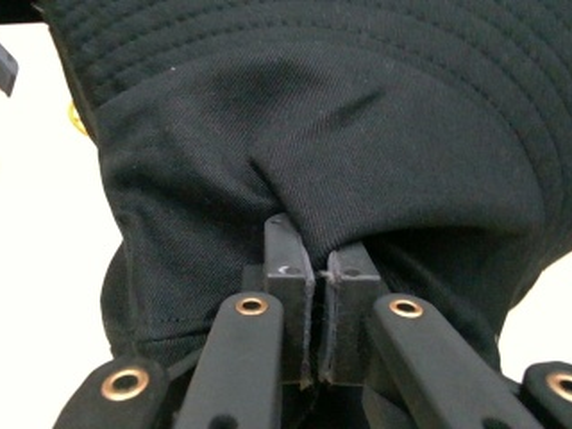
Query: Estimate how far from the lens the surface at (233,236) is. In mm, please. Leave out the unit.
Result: 93
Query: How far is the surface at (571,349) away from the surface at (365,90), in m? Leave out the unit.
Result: 0.303
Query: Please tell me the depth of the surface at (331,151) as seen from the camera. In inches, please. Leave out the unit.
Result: 3.5
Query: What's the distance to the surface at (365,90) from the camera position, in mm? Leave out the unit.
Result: 93
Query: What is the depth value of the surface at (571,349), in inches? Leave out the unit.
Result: 11.5
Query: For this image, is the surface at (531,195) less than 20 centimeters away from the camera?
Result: Yes
